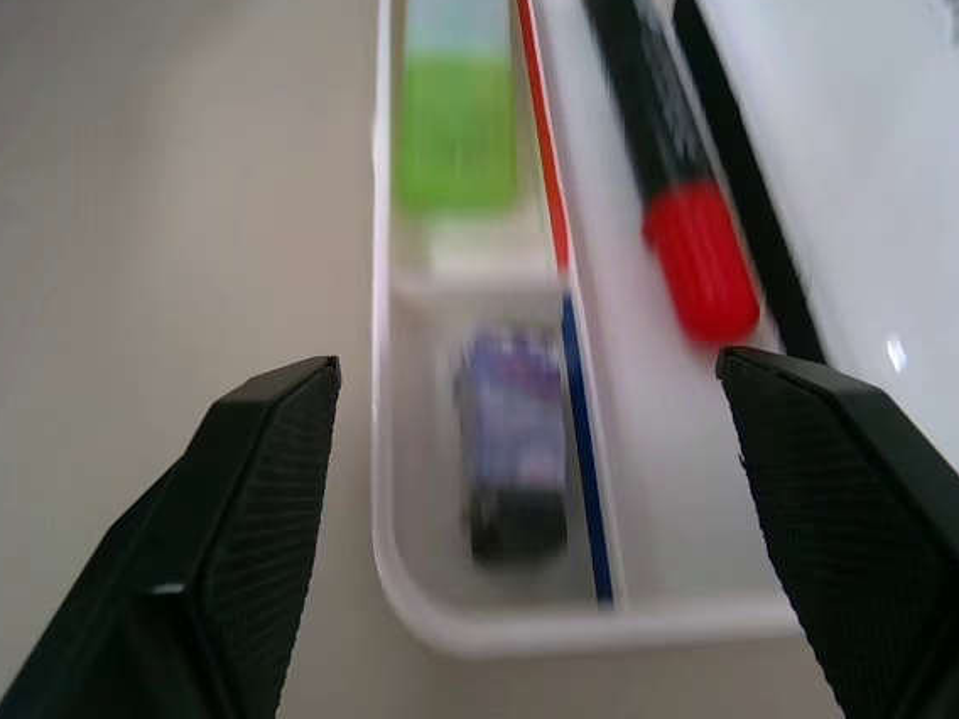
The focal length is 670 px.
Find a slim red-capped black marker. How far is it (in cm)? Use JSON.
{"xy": [689, 233], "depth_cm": 14.3}
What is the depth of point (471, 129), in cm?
14.5
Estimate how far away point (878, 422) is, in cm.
7.0
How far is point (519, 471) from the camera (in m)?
0.109
